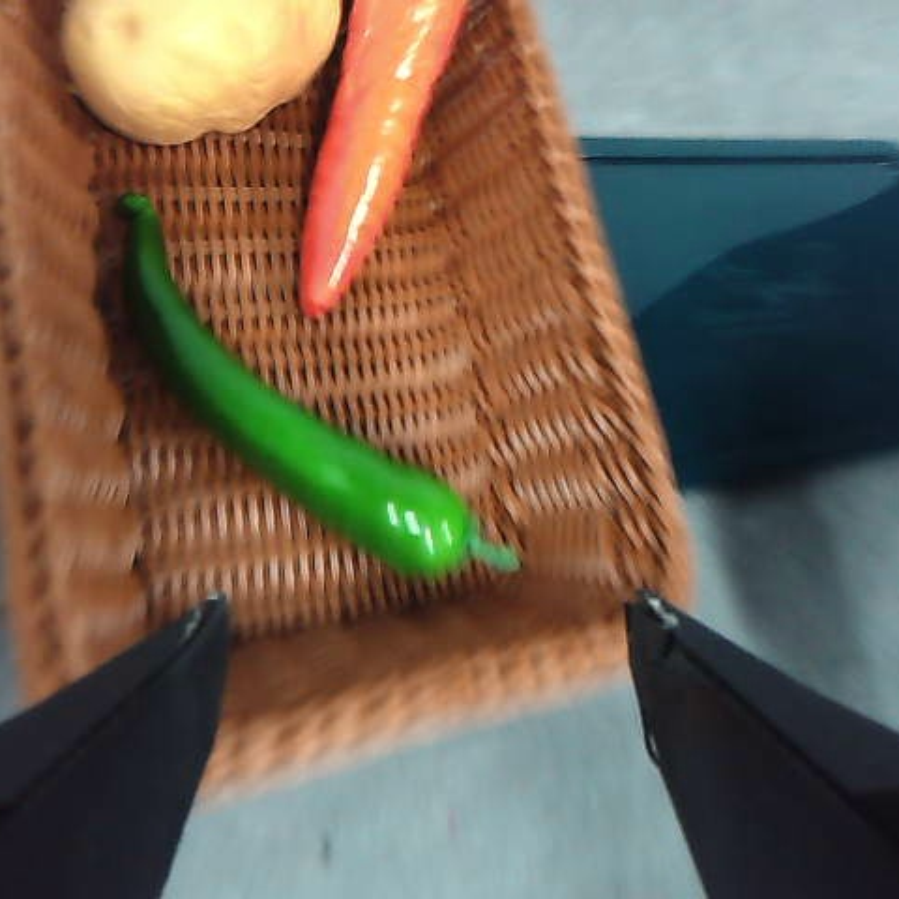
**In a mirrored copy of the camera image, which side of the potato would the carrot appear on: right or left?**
left

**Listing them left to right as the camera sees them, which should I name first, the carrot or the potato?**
the potato

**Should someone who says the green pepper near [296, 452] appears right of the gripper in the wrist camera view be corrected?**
yes

